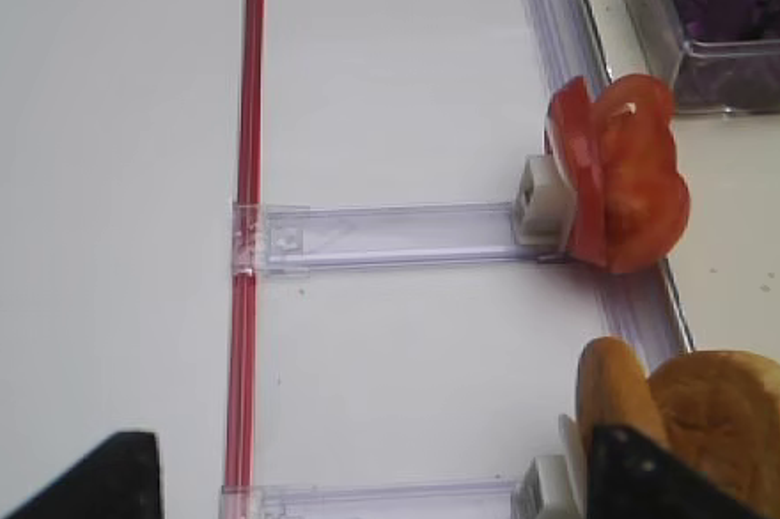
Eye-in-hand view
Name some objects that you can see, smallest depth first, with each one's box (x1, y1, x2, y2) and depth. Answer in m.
- bread bun: [576, 337, 668, 453], 0.267 m
- red tomato: [604, 163, 690, 273], 0.362 m
- red tomato: [550, 76, 608, 266], 0.373 m
- white plastic block: [512, 156, 576, 252], 0.385 m
- clear plastic rail: [234, 202, 564, 275], 0.409 m

